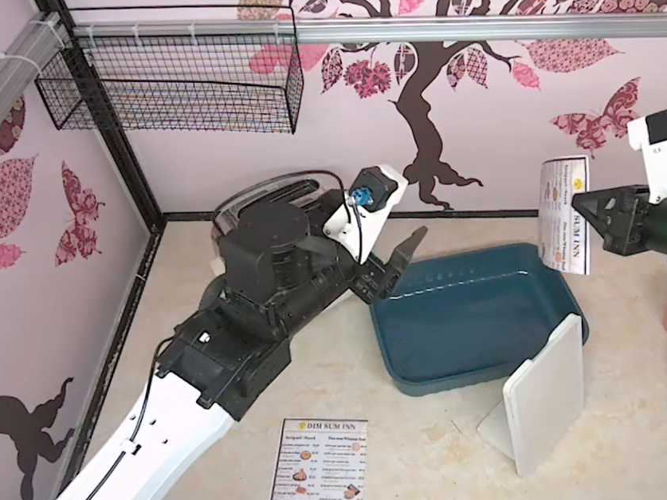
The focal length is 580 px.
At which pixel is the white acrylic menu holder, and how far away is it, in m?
(549, 386), 0.891 m
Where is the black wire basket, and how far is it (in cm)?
(242, 82), 81.7 cm
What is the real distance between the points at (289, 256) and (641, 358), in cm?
78.0
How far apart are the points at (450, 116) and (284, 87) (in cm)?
38.4
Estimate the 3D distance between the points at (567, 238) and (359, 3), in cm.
53.3
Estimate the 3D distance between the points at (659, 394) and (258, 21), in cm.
90.8
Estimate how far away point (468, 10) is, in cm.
95.0
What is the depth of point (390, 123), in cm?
111.7
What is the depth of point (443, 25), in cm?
95.8
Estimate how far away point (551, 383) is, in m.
0.895
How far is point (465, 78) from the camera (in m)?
1.051
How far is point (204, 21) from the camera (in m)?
0.934
